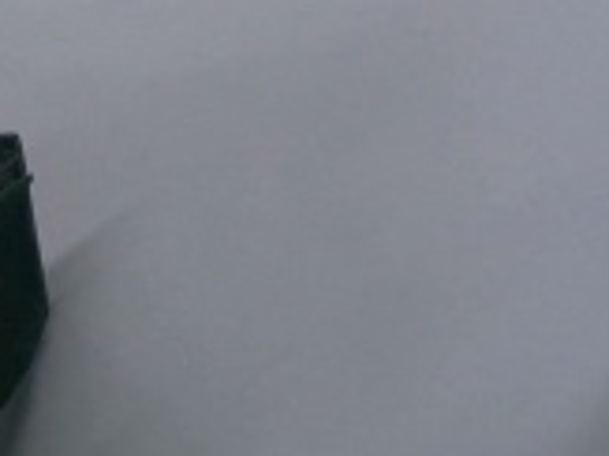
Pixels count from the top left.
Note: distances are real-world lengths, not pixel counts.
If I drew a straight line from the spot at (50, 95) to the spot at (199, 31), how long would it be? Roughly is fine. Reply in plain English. Straight-line distance, the spot at (50, 95) to the spot at (199, 31): 2 centimetres.
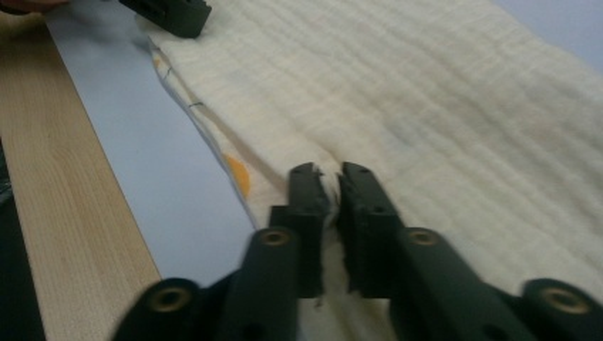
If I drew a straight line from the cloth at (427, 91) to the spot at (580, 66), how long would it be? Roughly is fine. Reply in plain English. Straight-line distance, the cloth at (427, 91) to the spot at (580, 66): 7 centimetres.
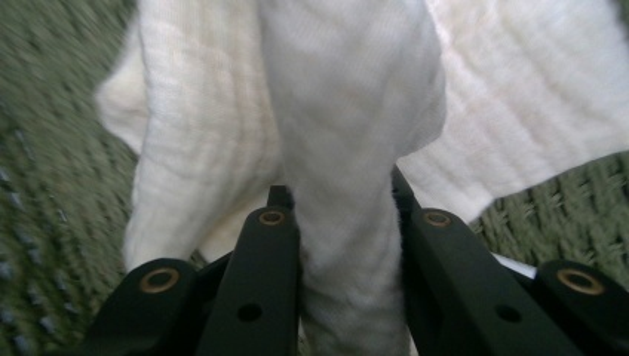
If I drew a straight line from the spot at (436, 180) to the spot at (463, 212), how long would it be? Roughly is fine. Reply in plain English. Straight-line distance, the spot at (436, 180) to the spot at (463, 212): 2 centimetres.
